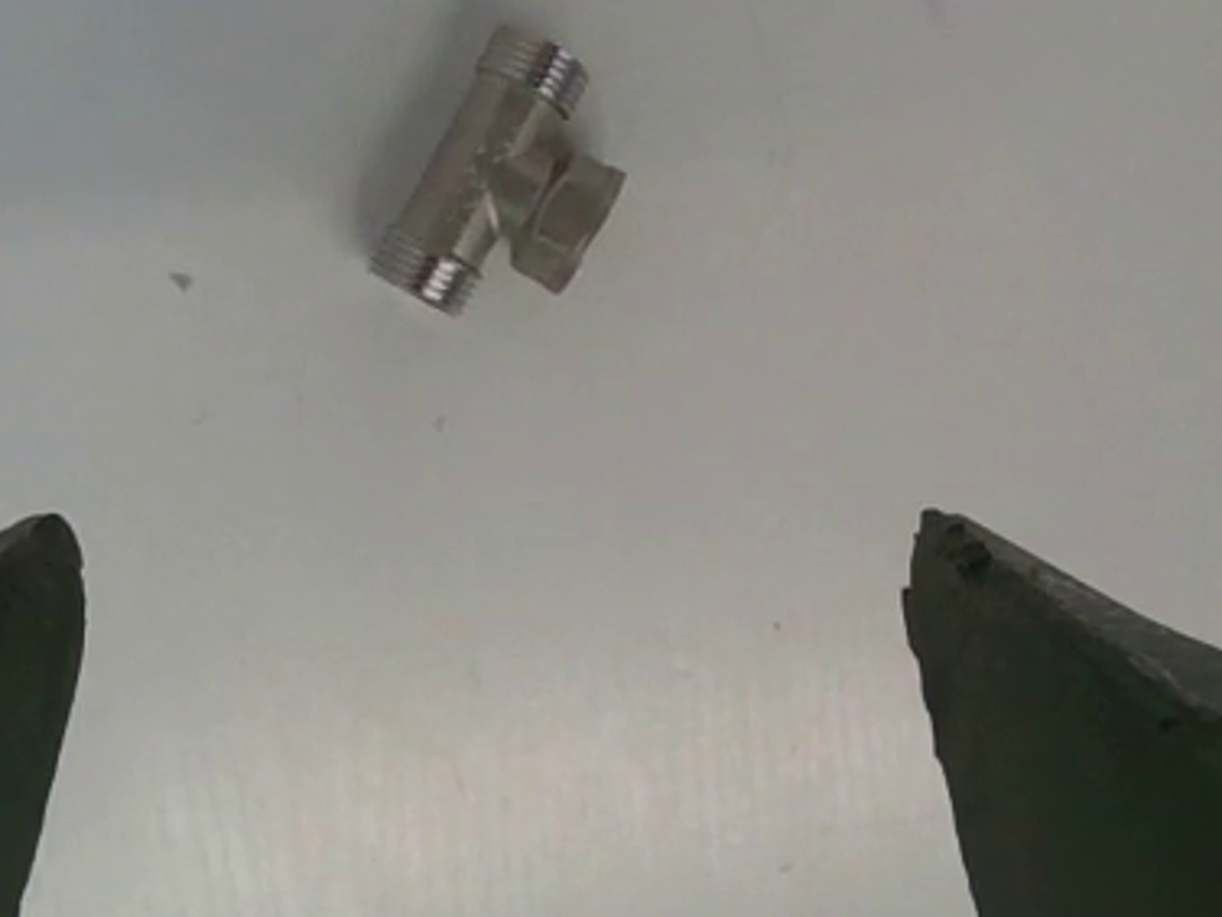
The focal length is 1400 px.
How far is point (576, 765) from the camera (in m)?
0.283
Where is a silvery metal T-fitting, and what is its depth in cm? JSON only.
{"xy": [515, 186], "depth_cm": 25.0}
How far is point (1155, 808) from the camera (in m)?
0.092
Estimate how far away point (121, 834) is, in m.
0.270
